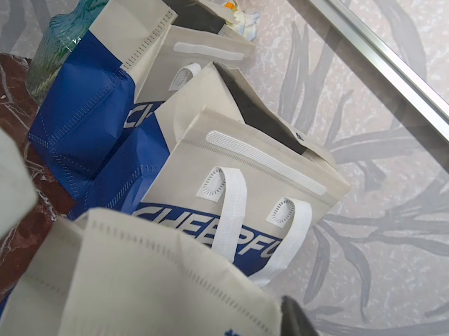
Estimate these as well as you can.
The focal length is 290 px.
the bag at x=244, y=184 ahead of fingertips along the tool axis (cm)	13.9
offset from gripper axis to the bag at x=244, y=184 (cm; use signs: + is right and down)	(+1.9, +4.6)
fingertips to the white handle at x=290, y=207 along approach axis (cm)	16.8
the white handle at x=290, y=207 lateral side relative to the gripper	right
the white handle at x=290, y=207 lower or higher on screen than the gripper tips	higher
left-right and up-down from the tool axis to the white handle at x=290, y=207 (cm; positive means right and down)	(+6.8, +9.0)
